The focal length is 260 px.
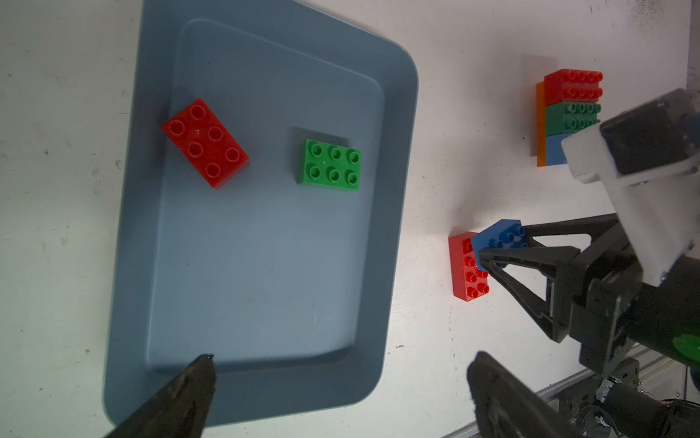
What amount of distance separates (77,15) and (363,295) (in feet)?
0.91

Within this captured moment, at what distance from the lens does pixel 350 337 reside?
0.25 metres

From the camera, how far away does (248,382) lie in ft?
0.68

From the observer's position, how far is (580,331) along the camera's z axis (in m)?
0.17

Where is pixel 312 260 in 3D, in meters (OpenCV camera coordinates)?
(-0.034, 0.034, 0.228)

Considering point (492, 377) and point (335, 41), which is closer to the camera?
point (492, 377)

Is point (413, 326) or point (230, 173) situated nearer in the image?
point (230, 173)

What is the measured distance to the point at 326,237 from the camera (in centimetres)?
23.2

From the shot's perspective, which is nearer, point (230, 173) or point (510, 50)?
point (230, 173)

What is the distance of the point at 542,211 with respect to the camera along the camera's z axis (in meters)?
0.34

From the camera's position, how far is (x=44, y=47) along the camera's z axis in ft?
0.51

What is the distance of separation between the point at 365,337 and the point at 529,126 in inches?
12.06

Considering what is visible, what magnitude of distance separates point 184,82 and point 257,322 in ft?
0.59

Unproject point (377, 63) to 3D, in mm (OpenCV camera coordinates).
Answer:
(23, -124, 221)

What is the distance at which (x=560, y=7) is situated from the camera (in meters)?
0.33

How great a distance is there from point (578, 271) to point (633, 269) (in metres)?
0.03

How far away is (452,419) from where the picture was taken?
30.6 centimetres

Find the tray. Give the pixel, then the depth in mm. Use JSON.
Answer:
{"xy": [259, 272], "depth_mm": 211}
